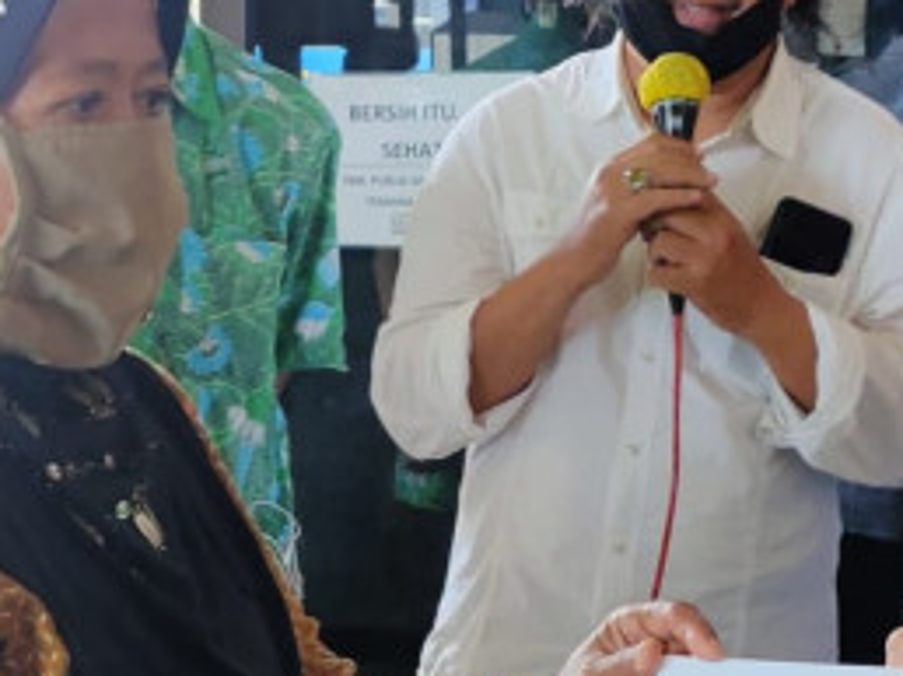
The camera depth at the microphone cable is 166cm.
To grasp the black microphone at (673, 106), the gripper must open about 5cm.
